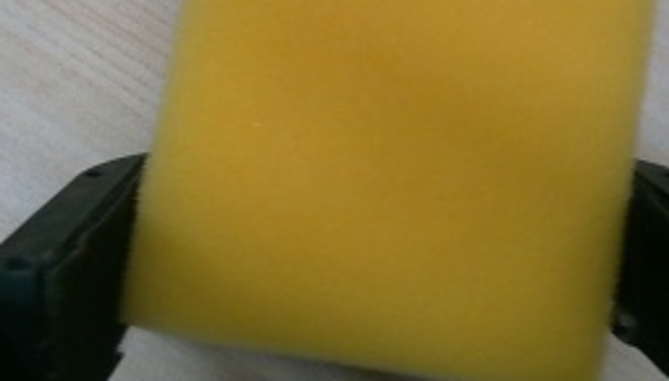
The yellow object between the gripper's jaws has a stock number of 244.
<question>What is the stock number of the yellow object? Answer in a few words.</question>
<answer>244</answer>
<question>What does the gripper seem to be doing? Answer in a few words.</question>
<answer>Gripping a yellow block</answer>
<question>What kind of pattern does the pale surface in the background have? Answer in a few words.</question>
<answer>Streaky wood grain</answer>
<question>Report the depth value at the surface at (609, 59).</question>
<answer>Approximately 3.0in.</answer>
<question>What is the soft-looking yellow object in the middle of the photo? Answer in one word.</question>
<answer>Sponge</answer>
